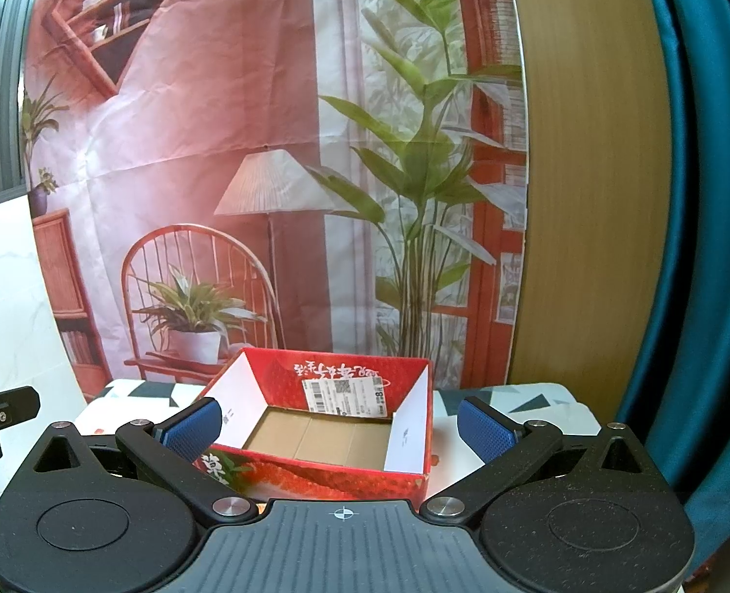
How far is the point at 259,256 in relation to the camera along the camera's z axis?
27.88 inches

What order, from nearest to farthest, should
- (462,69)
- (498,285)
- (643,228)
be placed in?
1. (643,228)
2. (462,69)
3. (498,285)

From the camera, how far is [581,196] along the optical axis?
22.11 inches

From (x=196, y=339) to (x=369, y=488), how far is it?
0.613m

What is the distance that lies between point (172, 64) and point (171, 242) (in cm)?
39.3

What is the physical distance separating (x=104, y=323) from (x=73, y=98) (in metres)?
0.600

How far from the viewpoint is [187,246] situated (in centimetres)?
70.4

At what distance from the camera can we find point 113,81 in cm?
56.4

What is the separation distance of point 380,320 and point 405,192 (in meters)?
0.263

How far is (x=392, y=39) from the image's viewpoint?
0.543m

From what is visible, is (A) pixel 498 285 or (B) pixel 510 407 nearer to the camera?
(B) pixel 510 407

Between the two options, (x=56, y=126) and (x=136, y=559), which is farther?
(x=56, y=126)

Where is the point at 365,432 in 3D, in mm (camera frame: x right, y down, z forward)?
(2, 214, 549)

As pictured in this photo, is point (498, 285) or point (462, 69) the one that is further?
point (498, 285)

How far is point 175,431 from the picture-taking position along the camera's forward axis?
0.296ft

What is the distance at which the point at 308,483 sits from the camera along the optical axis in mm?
343

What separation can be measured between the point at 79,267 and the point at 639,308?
1.261m

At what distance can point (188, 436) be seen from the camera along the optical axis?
9.7 cm

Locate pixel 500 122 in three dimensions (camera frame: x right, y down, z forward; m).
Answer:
(0.254, -0.321, 0.586)

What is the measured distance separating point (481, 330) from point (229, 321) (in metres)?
0.541

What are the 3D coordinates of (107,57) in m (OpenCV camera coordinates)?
(-0.573, -0.565, 0.539)

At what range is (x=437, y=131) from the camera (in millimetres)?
603

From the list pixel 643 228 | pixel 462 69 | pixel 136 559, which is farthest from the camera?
pixel 462 69
